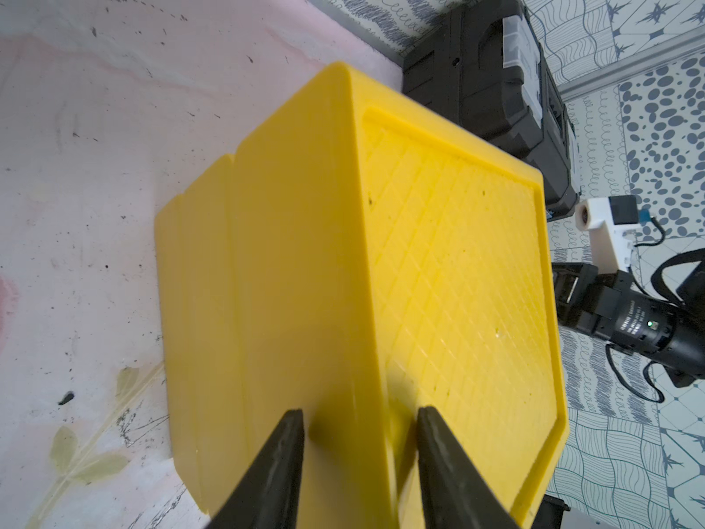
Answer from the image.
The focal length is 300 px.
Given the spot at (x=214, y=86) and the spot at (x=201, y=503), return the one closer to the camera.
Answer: the spot at (x=201, y=503)
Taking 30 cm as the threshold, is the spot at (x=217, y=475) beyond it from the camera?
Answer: no
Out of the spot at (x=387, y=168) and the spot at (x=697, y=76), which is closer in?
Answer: the spot at (x=387, y=168)
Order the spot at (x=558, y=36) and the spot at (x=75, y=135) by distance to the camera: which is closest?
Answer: the spot at (x=75, y=135)
